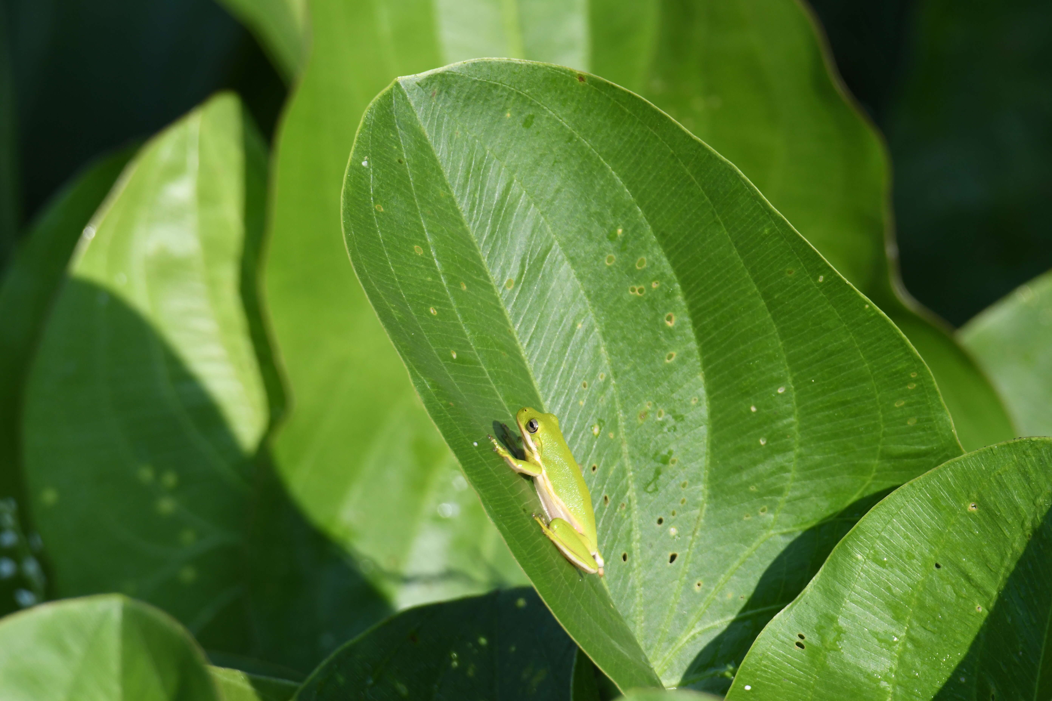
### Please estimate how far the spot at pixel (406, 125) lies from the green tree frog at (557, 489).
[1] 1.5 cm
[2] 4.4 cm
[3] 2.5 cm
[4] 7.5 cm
4

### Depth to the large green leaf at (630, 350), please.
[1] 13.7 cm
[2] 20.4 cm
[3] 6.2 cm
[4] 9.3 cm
2

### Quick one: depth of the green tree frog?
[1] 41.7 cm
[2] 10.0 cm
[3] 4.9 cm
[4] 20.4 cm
4

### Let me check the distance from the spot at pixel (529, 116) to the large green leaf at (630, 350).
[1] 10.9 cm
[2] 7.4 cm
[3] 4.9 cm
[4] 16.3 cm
3

